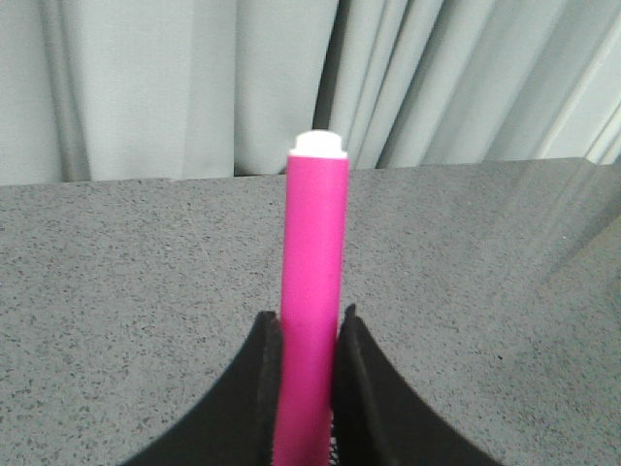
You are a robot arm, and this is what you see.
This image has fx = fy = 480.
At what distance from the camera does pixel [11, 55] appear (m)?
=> Approx. 0.313 meters
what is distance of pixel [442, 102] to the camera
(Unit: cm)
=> Approx. 55.2 centimeters
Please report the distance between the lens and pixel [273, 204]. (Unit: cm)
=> Approx. 43.4 centimeters
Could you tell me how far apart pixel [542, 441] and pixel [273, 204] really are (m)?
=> Approx. 0.270 meters
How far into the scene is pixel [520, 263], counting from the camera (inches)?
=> Approx. 18.6 inches
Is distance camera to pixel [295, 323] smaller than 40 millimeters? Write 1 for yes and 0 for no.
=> 0
